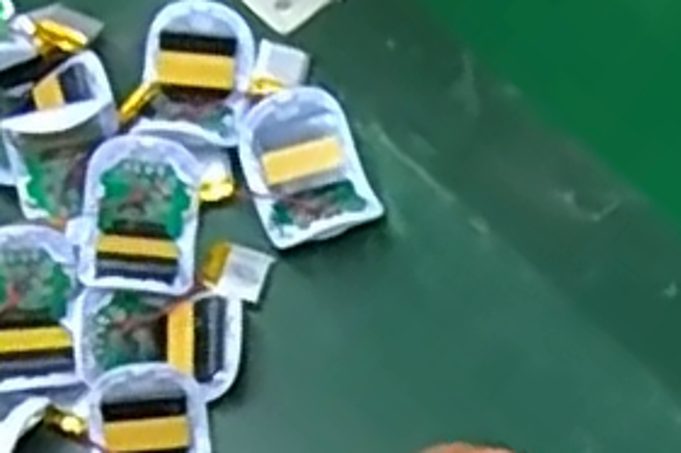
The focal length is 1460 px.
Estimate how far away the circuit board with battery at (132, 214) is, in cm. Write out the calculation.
Edge pixels: (139, 134), (139, 292)
Real span ≈ 4.1 cm
Apparent span = 292 - 134 = 158 px
Depth = focal length × real span / apparent span = 1460 × 4.1 / 158 = 37.9 cm
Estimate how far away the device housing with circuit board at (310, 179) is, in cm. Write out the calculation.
Edge pixels: (274, 93), (333, 239)
Real span ≈ 4.2 cm
Apparent span = √((333 - 274)² + (239 - 93)²) = 157 px
Depth = focal length × real span / apparent span = 1460 × 4.2 / 157 = 39.1 cm
